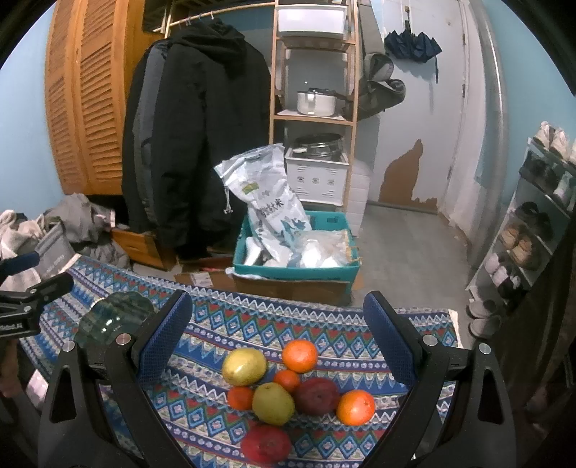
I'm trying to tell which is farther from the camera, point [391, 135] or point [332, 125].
I think point [391, 135].
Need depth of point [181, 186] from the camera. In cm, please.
61.0 centimetres.
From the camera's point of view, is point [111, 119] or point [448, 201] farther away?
Point [448, 201] is further.
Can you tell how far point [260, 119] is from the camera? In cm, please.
Approximately 71.4 centimetres.
